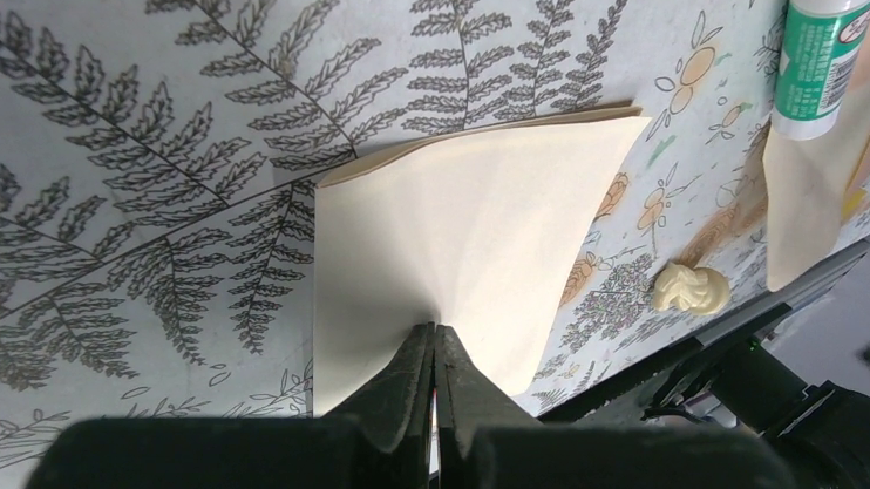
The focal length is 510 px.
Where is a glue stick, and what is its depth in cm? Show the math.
Pixel: (829, 14)
Endpoints: (782, 53), (852, 64)
Apparent span = √((852 - 782)² + (64 - 53)²) = 71 px
True span ≈ 2.0 cm
Depth = focal length · true span / apparent span = 510 · 2.0 / 71 = 14.4 cm
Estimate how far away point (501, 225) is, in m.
0.135
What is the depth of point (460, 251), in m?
0.133
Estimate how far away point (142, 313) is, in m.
0.091
